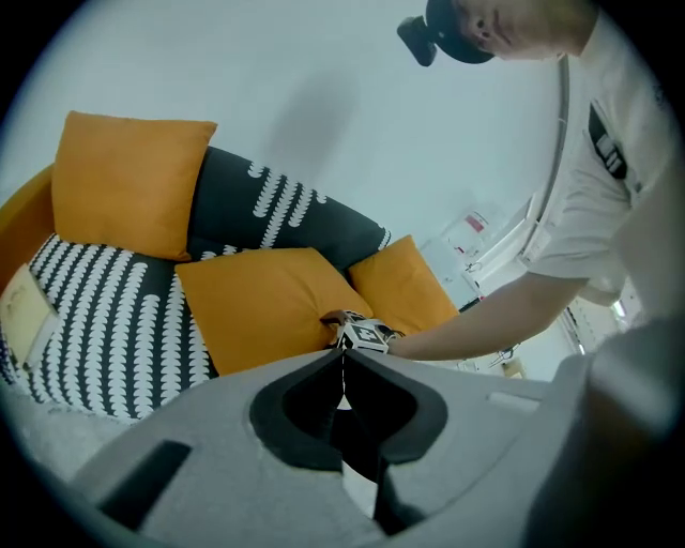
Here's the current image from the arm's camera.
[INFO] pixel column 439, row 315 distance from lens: 0.581 m
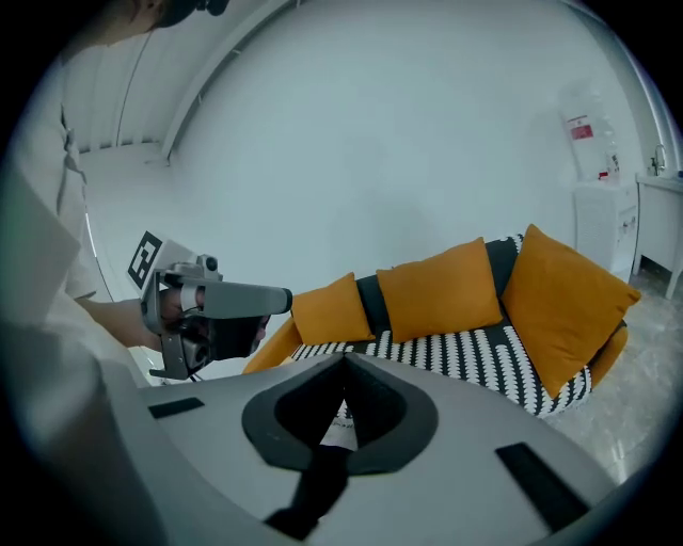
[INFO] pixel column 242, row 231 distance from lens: 1.195 m
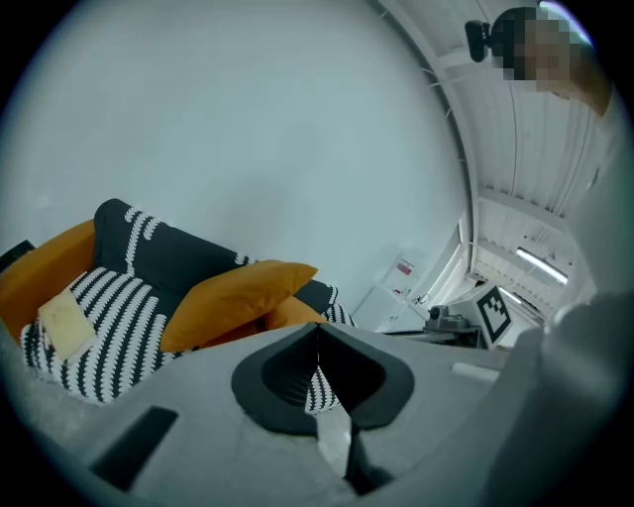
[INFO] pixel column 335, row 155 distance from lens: 0.766 m
